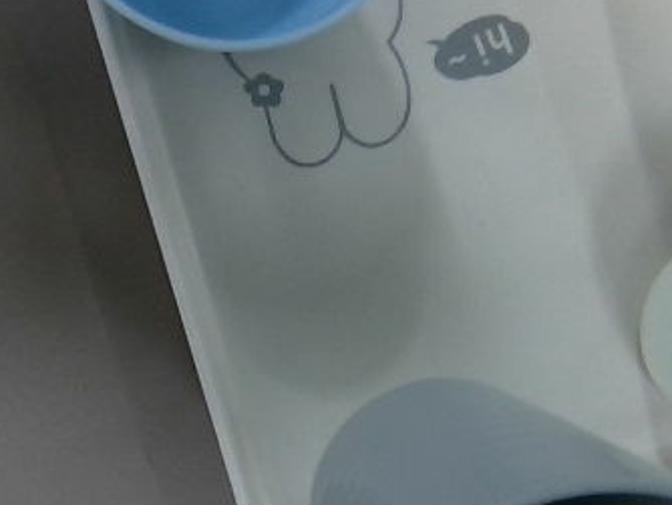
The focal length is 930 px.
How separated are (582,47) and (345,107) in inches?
2.80

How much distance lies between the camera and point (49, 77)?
0.835ft

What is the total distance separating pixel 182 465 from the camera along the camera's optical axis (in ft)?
0.884

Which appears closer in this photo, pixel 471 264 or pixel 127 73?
pixel 127 73

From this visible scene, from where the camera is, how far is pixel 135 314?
0.866ft

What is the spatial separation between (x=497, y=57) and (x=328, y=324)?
0.296 ft

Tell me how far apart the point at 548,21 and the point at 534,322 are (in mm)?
87

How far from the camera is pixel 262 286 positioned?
26.9cm

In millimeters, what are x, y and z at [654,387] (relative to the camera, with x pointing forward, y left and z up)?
(292, -97, -42)

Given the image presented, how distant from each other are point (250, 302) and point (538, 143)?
3.76 inches

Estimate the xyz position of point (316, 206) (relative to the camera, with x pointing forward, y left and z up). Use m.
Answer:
(0.270, 0.006, 0.013)

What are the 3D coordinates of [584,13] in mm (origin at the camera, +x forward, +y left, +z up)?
(280, -70, 68)

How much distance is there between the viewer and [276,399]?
27.1 cm

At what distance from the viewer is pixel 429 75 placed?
274 mm

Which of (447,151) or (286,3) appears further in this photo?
(447,151)

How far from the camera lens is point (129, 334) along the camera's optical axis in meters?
0.264

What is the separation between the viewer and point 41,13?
0.829 feet

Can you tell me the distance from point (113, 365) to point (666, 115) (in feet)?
0.581

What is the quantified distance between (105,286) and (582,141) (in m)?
0.144

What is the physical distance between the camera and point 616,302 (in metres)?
0.288

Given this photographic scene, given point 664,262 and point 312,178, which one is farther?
point 664,262
